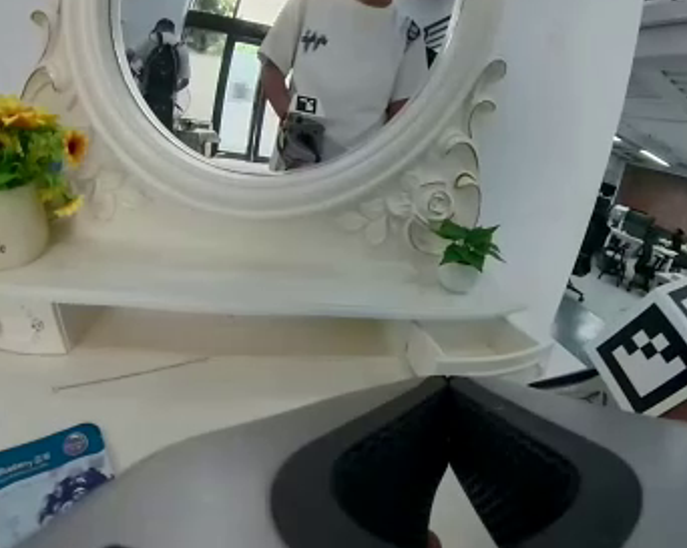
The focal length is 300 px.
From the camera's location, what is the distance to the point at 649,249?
2.828 meters

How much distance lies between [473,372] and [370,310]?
131 mm

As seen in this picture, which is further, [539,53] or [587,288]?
[587,288]

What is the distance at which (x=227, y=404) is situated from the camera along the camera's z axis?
1.009ft

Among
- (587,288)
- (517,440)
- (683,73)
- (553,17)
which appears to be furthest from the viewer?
(587,288)

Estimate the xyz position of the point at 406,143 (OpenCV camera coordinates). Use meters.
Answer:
(0.073, -0.164, 0.353)

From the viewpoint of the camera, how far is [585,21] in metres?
0.300

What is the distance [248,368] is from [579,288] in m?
3.976

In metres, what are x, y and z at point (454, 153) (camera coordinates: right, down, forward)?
(0.147, -0.167, 0.374)

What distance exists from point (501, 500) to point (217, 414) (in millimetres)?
283

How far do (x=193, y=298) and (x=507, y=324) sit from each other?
1.253 feet

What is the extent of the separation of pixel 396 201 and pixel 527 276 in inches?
13.21

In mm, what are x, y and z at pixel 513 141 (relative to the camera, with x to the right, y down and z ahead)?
(259, -211, 394)

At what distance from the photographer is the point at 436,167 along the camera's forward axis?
38.3 centimetres

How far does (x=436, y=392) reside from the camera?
9.5 cm

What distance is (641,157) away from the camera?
2760 mm

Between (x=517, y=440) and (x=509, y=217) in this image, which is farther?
(x=509, y=217)

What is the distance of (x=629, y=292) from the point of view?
3.044 m

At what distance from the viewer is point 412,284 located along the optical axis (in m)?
0.385

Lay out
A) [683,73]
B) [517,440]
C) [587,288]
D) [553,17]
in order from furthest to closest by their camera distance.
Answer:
[587,288] → [683,73] → [553,17] → [517,440]

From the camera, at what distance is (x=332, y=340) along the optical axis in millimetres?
386

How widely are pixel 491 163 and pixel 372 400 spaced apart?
43.1cm

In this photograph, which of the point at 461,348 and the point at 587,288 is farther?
the point at 587,288
